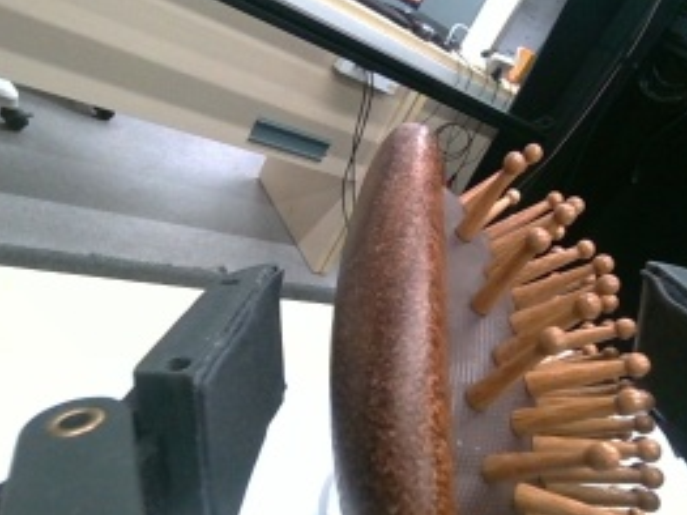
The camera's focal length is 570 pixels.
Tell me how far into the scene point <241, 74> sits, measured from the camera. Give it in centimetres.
130.4 cm.
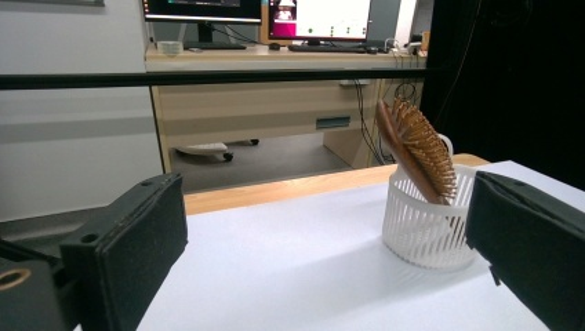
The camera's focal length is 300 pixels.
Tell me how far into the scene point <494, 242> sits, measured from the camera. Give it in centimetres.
8.0 cm.
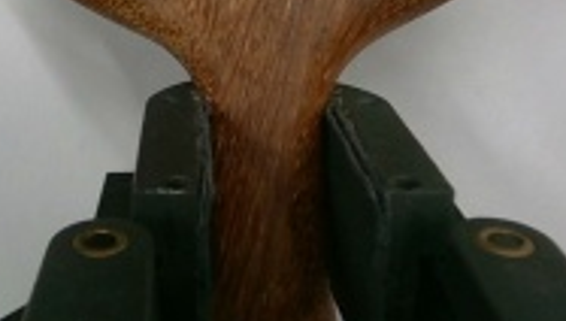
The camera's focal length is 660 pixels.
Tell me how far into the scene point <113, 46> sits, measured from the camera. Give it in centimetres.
12.5 cm.
